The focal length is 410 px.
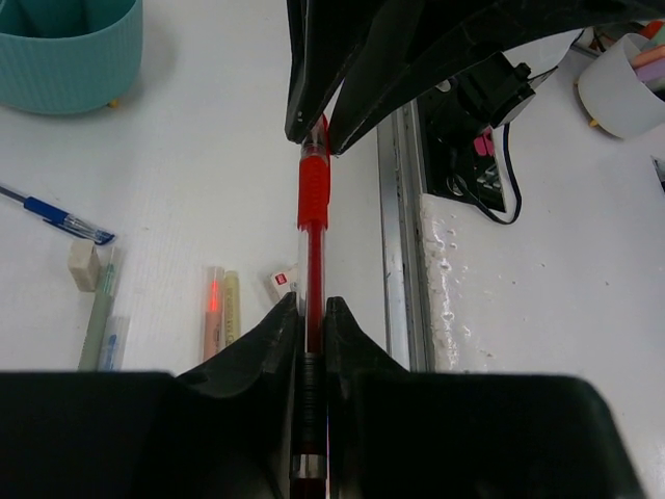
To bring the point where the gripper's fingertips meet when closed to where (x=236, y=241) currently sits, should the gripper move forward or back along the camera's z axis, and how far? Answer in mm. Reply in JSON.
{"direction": "forward", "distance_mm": 208}

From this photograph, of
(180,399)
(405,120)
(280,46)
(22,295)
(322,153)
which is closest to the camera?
(180,399)

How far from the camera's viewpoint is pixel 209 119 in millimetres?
394

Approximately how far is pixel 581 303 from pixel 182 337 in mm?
461

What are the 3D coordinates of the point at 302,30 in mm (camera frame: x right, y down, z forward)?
(-9, -77, 138)

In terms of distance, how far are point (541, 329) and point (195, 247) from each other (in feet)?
1.246

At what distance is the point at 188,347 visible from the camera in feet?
1.020

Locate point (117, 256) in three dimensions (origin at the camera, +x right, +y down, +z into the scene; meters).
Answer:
(-0.165, 0.000, 0.316)

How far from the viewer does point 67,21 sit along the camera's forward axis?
1.013 feet

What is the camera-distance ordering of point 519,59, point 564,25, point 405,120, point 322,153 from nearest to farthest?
point 564,25 < point 322,153 < point 519,59 < point 405,120

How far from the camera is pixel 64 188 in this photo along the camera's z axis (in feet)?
1.049

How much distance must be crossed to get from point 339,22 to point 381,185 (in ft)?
1.162

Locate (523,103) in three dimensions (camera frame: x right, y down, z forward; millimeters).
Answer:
(196, -154, 406)

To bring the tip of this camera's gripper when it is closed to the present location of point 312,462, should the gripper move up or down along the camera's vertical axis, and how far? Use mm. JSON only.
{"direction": "down", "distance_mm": 33}

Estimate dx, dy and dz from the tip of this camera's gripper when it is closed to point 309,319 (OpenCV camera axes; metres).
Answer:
(0.000, 0.001, -0.033)

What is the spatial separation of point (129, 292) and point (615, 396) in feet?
1.703

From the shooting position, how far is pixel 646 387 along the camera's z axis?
19.00 inches

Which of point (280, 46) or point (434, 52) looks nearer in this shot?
point (434, 52)

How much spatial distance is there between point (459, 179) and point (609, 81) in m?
0.355

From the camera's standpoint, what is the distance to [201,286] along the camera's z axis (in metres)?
0.332

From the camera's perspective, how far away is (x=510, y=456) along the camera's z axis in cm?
3.0

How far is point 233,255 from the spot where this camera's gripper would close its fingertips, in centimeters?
21.7

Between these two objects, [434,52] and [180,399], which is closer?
[180,399]

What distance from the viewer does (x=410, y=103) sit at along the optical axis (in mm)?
502

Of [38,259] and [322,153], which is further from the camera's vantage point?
[38,259]

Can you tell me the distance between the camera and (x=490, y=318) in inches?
16.97

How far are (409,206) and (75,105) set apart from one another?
33.1 cm
